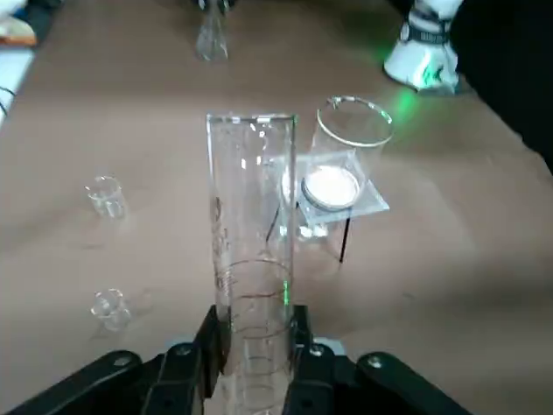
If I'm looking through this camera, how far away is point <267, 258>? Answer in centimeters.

12.8

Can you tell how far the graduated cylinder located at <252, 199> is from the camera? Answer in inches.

4.8

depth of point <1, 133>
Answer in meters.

0.655

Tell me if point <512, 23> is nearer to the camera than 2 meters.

Yes

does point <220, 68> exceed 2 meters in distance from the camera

No

